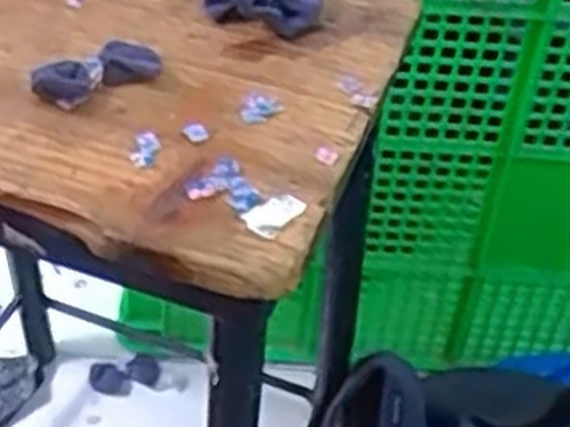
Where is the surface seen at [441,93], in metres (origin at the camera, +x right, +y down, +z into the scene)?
(0.137, -0.105, 0.892)

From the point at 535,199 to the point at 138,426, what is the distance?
1.515ft

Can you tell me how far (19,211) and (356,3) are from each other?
0.893 feet

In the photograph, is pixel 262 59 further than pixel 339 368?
No

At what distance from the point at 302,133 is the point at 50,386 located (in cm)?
60.8

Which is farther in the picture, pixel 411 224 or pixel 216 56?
pixel 411 224

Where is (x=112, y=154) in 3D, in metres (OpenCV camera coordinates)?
(-0.092, -0.031, 0.533)

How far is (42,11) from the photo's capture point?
639mm

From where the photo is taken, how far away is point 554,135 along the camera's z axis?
0.915 m

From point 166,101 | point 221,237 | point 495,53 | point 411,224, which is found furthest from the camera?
point 411,224

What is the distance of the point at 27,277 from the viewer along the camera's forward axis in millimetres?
1014

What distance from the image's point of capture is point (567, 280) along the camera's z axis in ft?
3.334

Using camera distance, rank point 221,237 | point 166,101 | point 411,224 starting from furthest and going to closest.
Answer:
point 411,224 > point 166,101 > point 221,237

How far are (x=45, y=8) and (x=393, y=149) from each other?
0.390 meters

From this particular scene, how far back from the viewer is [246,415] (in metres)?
0.574

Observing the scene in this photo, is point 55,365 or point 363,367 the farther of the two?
point 55,365

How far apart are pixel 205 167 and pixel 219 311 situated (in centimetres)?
7.5

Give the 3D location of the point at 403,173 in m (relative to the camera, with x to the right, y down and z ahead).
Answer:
(0.110, -0.037, 0.950)

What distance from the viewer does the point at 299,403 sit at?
1.033 metres

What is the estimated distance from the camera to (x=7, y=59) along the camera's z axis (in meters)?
0.594

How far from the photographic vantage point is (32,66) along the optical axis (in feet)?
1.908

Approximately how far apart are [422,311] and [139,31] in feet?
1.769

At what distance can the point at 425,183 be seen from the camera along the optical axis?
95.4cm
